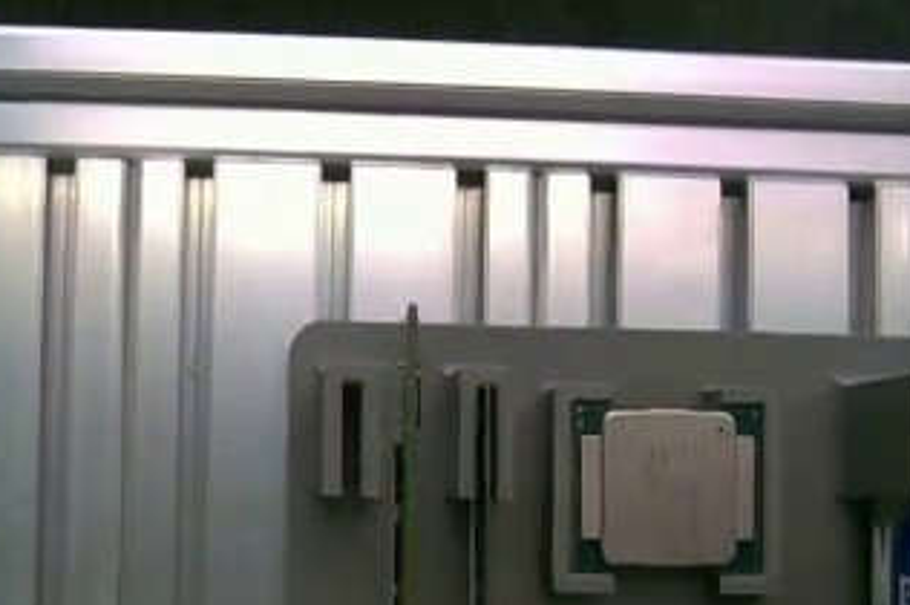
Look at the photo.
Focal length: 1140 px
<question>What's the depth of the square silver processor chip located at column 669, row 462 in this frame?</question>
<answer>312 mm</answer>
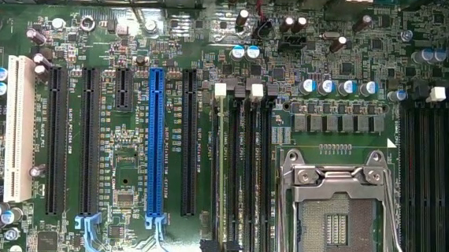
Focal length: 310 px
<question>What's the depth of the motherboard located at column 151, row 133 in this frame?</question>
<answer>193 mm</answer>
